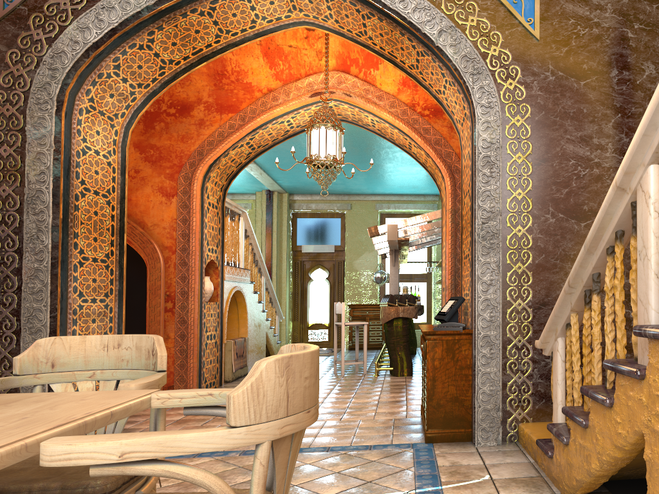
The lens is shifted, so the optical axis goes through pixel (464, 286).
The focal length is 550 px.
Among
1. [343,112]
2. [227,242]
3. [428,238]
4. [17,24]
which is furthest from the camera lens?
[428,238]

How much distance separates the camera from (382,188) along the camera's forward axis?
14977 millimetres

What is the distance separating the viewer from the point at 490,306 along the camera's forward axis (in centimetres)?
498

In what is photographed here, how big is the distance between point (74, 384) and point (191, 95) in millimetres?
4723

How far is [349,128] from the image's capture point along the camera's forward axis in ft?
32.3

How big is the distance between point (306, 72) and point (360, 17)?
111 inches

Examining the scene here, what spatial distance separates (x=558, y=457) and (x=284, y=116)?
22.1ft

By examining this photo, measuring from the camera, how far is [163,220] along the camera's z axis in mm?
7846

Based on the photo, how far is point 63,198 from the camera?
475 centimetres

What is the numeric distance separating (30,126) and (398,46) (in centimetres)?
331

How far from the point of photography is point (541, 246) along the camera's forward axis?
514 centimetres

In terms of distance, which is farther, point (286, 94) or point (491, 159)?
point (286, 94)

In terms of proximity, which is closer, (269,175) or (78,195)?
(78,195)

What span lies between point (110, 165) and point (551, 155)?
4.39m

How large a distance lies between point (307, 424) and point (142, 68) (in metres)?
5.34

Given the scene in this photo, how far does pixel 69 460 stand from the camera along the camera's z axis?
3.93 feet

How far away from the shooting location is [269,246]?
1495cm

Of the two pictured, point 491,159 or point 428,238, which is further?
point 428,238

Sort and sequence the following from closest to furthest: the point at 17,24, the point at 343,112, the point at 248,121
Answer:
the point at 17,24, the point at 248,121, the point at 343,112

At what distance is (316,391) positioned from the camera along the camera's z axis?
1.62 meters

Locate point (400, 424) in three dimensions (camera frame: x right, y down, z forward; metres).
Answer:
(-0.63, 1.48, 5.87)

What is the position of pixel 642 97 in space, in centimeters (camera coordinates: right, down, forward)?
(171, -182, 528)

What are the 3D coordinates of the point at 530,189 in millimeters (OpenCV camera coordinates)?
(630, -908, 5136)
